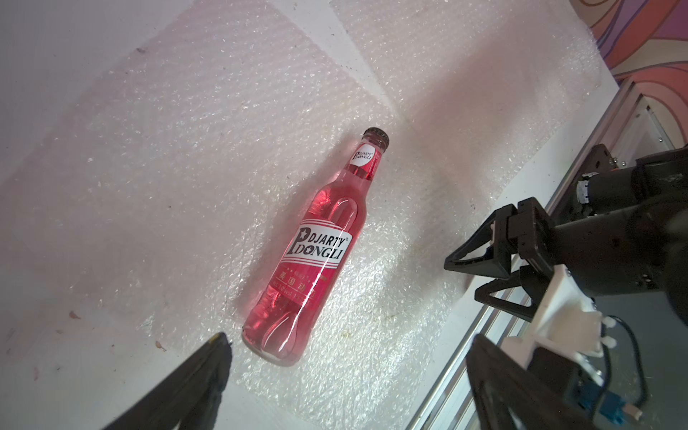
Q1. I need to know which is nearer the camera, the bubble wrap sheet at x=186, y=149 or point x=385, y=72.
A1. the bubble wrap sheet at x=186, y=149

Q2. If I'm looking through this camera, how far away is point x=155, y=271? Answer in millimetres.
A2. 200 millimetres

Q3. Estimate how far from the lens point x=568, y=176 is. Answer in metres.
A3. 0.383 metres

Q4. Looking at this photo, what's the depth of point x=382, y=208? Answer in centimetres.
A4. 27.2 centimetres

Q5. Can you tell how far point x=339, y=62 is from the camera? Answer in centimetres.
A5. 27.4 centimetres

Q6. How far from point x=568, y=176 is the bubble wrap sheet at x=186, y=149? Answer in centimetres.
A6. 52.6 centimetres

